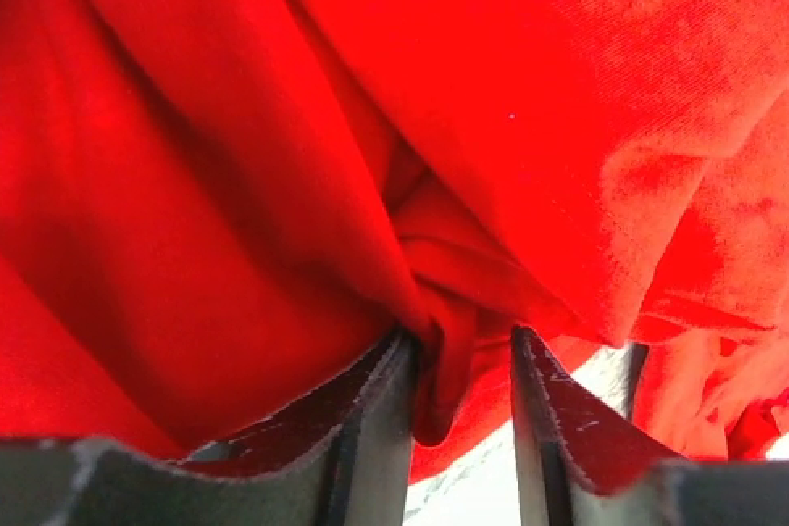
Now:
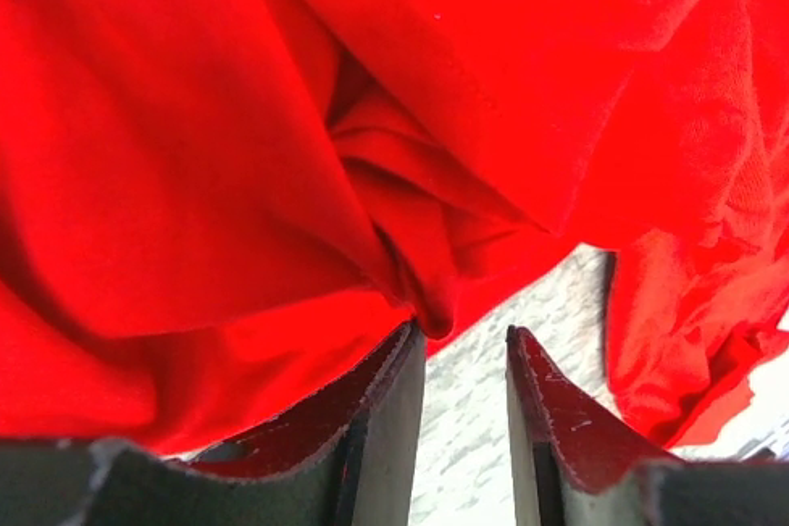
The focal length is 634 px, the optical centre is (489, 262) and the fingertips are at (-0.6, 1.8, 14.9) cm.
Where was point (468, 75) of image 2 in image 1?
[532, 173]
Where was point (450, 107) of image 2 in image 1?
[512, 206]
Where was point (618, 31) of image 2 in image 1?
[694, 138]
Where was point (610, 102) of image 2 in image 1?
[681, 206]
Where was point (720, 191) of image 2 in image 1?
[779, 290]
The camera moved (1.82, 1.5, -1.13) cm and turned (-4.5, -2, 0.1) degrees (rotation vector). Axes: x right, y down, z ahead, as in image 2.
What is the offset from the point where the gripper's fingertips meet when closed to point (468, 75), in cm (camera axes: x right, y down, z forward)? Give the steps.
Match in image 1: (532, 173)
Lens distortion: small
With the camera's turn undone = (532, 173) rotated by (4.5, 2, -0.1) degrees = (555, 121)
Parallax in x = 555 - 468 = 87 px
Pixels from centre = 555 - 489 = 66 px
Depth = (focal length · move right - pixels from centre · move ahead) / parallax = (634 · 1.82 - 66 · (-1.13)) / 87 = (1153.88 - (-74.58)) / 87 = 1228.46 / 87 = 14.1 cm
Right of the camera = (x - centre x) · depth / focal length = (468 - 489) · 14.1 / 634 = -0.5 cm
Down from the camera = (y - centre y) · depth / focal length = (75 - 262) · 14.1 / 634 = -4.2 cm
Offset = (right, down, depth) - fingertips = (-0.5, -4.2, 14.1) - (-0.6, 1.8, 14.9) = (0.1, -6.0, -0.8) cm
Is that point where the fingertips would close? no
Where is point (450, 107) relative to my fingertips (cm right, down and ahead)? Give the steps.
Match in image 1: (512, 206)
Lens distortion: small
With the camera's turn undone = (512, 206) rotated by (4.5, 2, -0.1) degrees = (534, 155)
Parallax in x = 534 - 450 = 84 px
Pixels from centre = 534 - 489 = 45 px
Depth = (focal length · move right - pixels from centre · move ahead) / parallax = (634 · 1.82 - 45 · (-1.13)) / 84 = (1153.88 - (-50.85)) / 84 = 1204.73 / 84 = 14.3 cm
Right of the camera = (x - centre x) · depth / focal length = (450 - 489) · 14.3 / 634 = -0.9 cm
Down from the camera = (y - centre y) · depth / focal length = (107 - 262) · 14.3 / 634 = -3.5 cm
Offset = (right, down, depth) - fingertips = (-0.9, -3.5, 14.3) - (-0.6, 1.8, 14.9) = (-0.3, -5.3, -0.6) cm
Is that point where the fingertips would close? no
